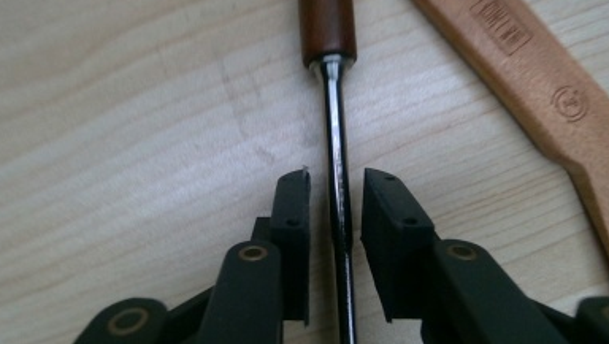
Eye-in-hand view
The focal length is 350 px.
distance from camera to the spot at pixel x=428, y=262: 0.07 m
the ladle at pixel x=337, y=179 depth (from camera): 0.09 m
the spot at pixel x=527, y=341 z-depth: 0.05 m
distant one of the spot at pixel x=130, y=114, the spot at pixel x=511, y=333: the spot at pixel x=130, y=114
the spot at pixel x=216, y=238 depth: 0.12 m
